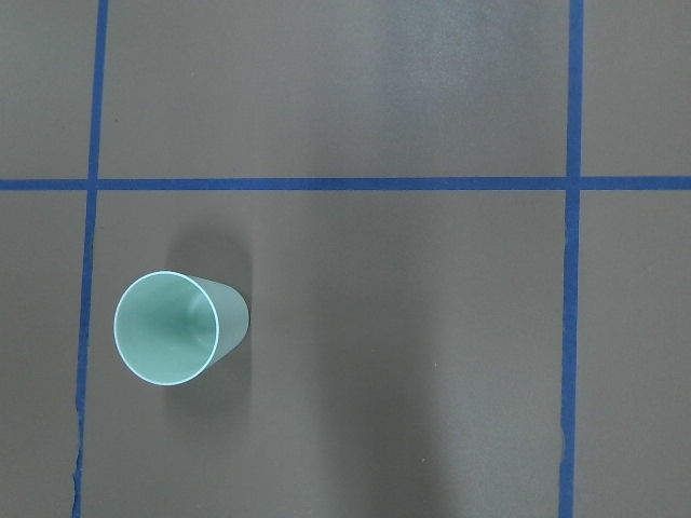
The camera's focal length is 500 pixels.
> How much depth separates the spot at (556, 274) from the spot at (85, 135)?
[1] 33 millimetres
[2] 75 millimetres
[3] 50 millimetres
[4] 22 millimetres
[2] 75 millimetres
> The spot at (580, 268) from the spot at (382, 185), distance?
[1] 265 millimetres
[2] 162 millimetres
[2] 162 millimetres
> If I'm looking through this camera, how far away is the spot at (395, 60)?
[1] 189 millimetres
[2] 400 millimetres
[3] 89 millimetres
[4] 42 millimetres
[2] 400 millimetres
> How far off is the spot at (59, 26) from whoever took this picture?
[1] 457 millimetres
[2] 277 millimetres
[1] 457 millimetres
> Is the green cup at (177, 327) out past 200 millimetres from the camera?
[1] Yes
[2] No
[1] Yes
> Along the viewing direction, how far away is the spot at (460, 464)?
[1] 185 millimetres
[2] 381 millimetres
[2] 381 millimetres
